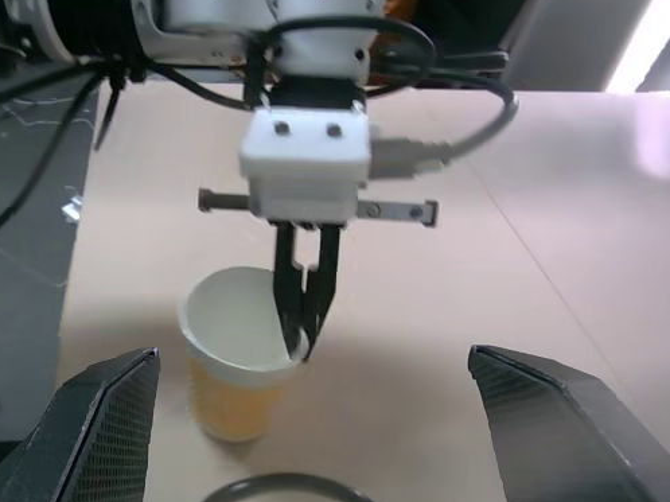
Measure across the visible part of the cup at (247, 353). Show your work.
True span ≈ 6.1 cm
Edge pixels: (189, 361), (307, 345)
Span in pixels = √((307 - 189)² + (361 - 345)²) = 119 px
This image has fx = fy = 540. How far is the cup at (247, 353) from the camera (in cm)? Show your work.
Distance = focal length · true span / span in pixels = 540 · 6.1 / 119 = 27.7 cm
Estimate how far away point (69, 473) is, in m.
0.063
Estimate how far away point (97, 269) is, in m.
0.419
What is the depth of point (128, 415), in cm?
8.2
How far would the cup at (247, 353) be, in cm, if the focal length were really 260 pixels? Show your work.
Distance = focal length · true span / span in pixels = 260 · 6.1 / 119 = 13.3 cm
